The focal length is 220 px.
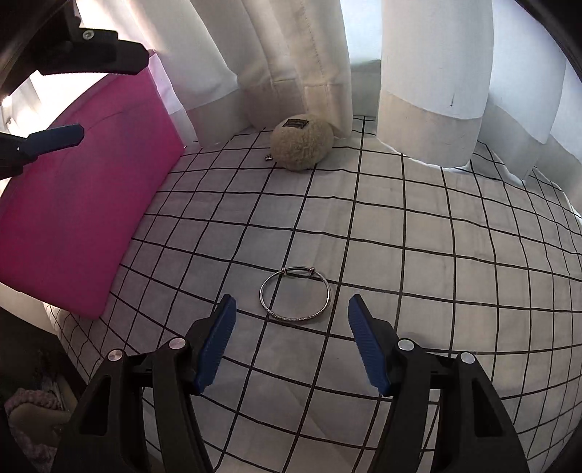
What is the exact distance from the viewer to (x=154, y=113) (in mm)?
224

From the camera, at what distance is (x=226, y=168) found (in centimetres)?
25.9

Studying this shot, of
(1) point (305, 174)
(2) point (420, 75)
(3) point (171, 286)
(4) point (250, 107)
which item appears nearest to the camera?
(2) point (420, 75)

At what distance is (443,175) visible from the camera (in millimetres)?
189

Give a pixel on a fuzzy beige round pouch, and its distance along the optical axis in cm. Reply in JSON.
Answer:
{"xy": [302, 141], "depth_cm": 19.9}

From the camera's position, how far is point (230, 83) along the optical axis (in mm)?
235

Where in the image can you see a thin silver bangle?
(295, 295)

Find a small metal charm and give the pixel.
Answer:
(268, 158)

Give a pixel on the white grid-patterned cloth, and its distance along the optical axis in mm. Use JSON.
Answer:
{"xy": [418, 233], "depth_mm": 166}

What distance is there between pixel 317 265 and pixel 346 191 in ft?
0.26

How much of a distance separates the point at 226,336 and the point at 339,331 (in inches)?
3.22

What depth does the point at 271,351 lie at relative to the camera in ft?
0.48

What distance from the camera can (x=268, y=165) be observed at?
244mm

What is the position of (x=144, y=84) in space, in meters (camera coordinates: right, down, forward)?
(-0.191, -0.213, 0.184)

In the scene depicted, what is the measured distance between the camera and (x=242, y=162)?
260mm

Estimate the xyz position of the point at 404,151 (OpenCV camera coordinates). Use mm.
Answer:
(125, -106, 209)

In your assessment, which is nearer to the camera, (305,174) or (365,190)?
(365,190)

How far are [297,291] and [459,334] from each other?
13.0 cm

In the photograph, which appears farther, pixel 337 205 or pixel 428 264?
pixel 337 205

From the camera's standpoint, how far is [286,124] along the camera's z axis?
210 millimetres

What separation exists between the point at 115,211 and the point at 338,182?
257 mm
